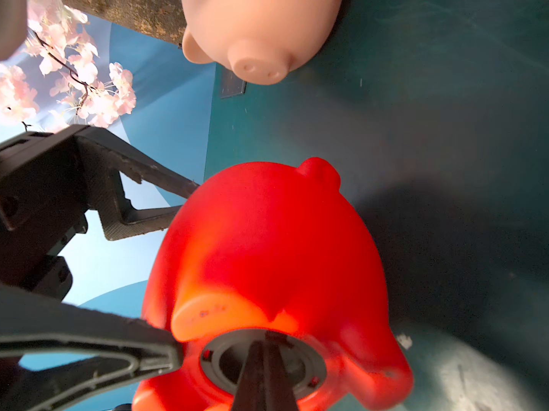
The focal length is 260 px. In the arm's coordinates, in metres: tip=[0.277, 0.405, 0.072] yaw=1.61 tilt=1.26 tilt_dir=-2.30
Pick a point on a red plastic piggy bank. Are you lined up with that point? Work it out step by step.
Red plastic piggy bank: at (268, 259)
Where the gripper would land if lowered vertically: (258, 360)
Error right in the picture ≈ 0.024 m
Error up in the picture ≈ 0.032 m
Picture right, in the arm's axes = (cos(yaw), sin(yaw)) = (cos(1.61), sin(1.61)) = (-0.039, 0.999)
Picture up, in the arm's axes = (-sin(yaw), cos(yaw)) = (-0.999, -0.039)
Move = error right · picture right + error up · picture up = 0.024 · (-0.039, 0.999) + 0.032 · (-0.999, -0.039) = (-0.033, 0.023) m
New position = tip + move = (0.277, 0.405) + (-0.033, 0.023) = (0.244, 0.428) m
Length of the move = √((-0.033)² + 0.023²) = 0.040 m
Lined up (within 0.02 m)? 0.040 ≥ 0.02, so no
